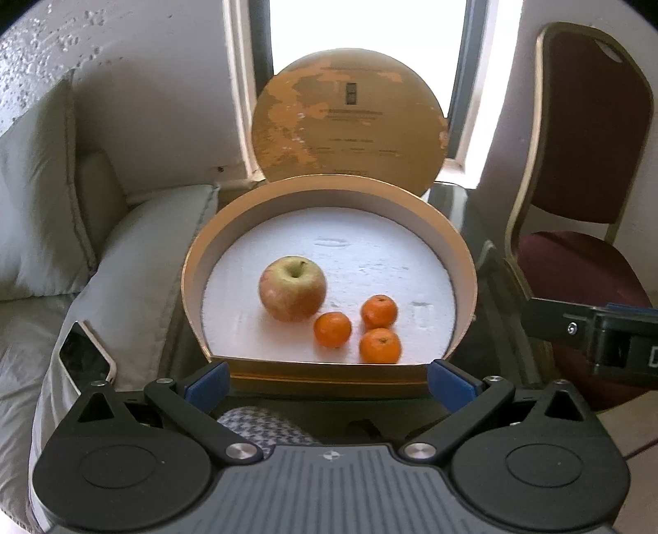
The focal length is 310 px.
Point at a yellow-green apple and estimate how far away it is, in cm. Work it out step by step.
Pixel: (291, 284)
Edges: (258, 288), (326, 288)
Apparent span = 326 - 258 = 68 px
Actual span ≈ 8.6 cm
Distance from the camera = focal length × actual span / apparent span = 310 × 8.6 / 68 = 39.2 cm
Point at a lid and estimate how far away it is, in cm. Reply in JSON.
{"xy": [344, 110], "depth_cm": 52.2}
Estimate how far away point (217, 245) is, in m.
0.46
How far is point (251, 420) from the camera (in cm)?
28.5
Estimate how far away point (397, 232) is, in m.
0.51
